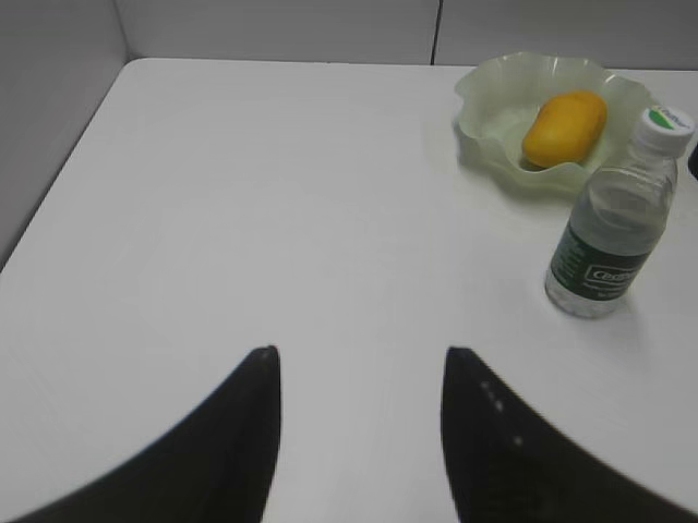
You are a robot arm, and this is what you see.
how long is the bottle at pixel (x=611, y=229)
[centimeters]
approx. 17.0 cm
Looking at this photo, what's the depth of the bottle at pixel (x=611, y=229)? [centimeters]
approx. 36.6 cm
